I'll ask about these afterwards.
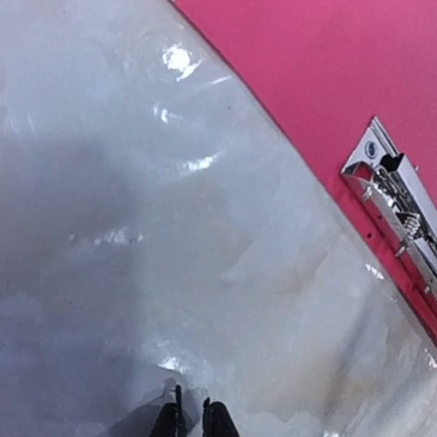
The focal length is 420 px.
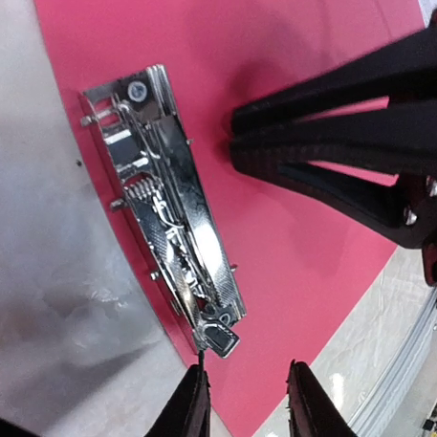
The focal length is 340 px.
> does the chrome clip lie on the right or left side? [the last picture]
left
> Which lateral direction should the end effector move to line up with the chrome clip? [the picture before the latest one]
right
